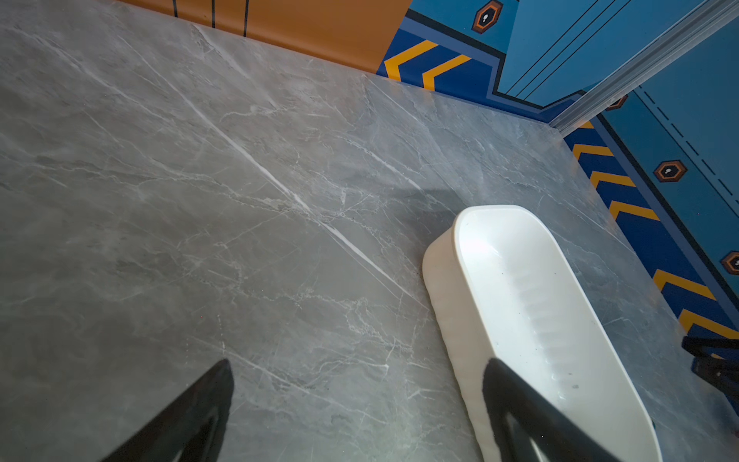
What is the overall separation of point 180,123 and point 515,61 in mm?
570

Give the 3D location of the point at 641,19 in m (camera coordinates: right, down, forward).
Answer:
(0.537, -0.371, 0.496)

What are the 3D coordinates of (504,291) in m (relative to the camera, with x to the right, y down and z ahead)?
(0.175, 0.074, 0.318)

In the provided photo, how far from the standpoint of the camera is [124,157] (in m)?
0.20

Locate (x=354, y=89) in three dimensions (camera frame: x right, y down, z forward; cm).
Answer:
(-1.1, -17.8, 36.0)

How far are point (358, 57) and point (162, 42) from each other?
25.6cm

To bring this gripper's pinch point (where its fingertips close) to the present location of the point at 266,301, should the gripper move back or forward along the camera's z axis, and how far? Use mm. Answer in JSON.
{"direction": "forward", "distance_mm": 104}

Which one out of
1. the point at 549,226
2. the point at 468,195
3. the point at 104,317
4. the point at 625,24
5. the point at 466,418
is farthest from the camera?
the point at 625,24

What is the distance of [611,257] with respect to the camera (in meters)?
0.50

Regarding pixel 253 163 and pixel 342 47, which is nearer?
pixel 253 163

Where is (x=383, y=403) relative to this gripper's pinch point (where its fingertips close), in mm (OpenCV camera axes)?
(18, 79, 110)

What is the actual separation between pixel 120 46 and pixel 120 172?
0.13m

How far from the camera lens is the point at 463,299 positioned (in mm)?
214

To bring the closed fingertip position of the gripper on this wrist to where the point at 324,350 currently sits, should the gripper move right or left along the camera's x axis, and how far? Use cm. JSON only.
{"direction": "left", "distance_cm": 2.9}

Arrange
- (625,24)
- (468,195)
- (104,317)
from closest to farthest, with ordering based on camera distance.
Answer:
(104,317) < (468,195) < (625,24)

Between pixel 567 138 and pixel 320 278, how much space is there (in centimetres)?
82.6

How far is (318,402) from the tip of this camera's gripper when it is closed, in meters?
0.12

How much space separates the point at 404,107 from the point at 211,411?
1.322 feet

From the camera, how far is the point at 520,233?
30.8 cm

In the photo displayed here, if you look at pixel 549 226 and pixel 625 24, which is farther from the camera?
pixel 625 24

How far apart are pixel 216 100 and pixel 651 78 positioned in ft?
2.86

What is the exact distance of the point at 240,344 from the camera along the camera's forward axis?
0.18m

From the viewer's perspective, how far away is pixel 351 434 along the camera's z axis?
185mm

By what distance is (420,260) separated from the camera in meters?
0.28

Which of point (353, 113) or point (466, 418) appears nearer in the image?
point (466, 418)

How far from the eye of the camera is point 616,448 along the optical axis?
24.0 cm

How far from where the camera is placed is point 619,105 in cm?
62.3
